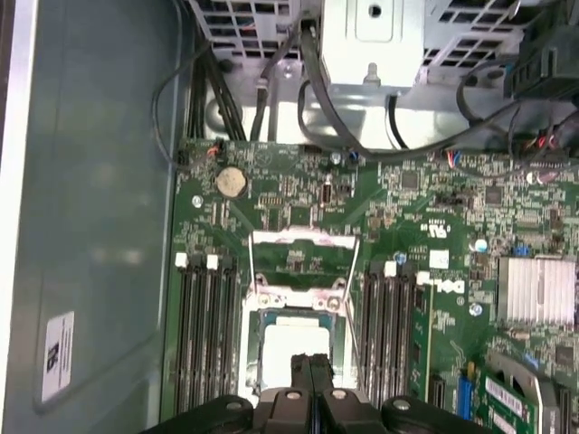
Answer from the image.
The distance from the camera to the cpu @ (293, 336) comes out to 23.7 centimeters.
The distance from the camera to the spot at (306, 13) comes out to 19.7 centimeters.
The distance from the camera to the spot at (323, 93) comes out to 18.3 centimeters.
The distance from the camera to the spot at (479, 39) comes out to 21.8 centimeters.
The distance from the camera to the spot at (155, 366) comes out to 23.8 centimeters.
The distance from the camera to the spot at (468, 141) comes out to 25.7 centimeters.
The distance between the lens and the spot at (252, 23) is 21.5 centimeters.
